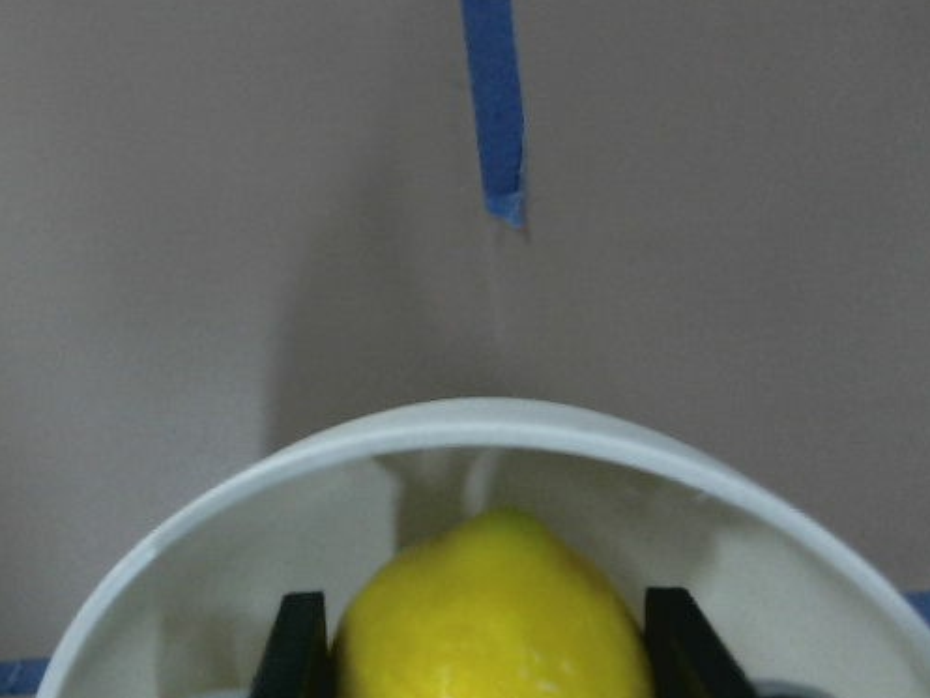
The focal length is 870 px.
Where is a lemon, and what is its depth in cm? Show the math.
Location: (487, 654)
Endpoints: (335, 640), (640, 640)
Size in pixels = 640 - 335 = 305 px
True size ~ 5.2 cm
Depth = focal length * true size / size in pixels = 870 * 5.2 / 305 = 14.8 cm
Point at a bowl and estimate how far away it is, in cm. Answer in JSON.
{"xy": [173, 629], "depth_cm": 16.8}
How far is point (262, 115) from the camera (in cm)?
18.5
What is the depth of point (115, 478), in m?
0.21
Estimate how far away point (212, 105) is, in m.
0.19
